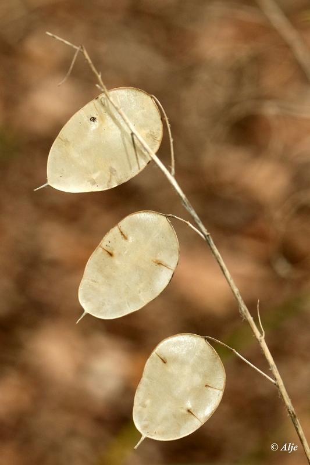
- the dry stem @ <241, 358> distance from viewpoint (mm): 227
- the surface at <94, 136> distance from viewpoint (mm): 248
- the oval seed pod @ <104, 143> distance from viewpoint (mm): 249
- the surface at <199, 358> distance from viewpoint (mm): 243
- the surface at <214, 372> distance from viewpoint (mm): 241
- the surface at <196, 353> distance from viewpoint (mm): 243
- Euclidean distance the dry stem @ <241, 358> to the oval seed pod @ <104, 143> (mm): 77
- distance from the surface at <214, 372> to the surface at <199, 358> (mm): 6
